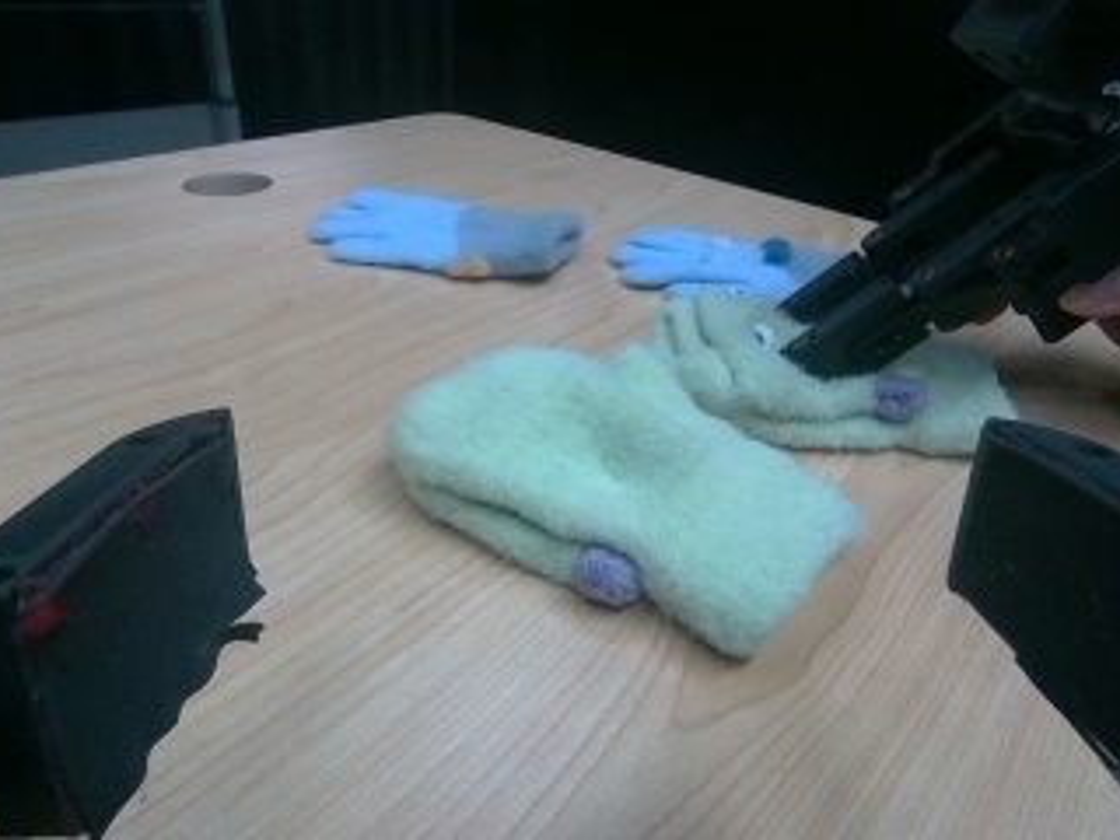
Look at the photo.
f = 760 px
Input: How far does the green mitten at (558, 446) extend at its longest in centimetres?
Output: ~10.4 cm
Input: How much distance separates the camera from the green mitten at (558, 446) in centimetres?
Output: ~19.5 cm
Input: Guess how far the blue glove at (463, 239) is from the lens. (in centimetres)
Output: ~35.0 cm
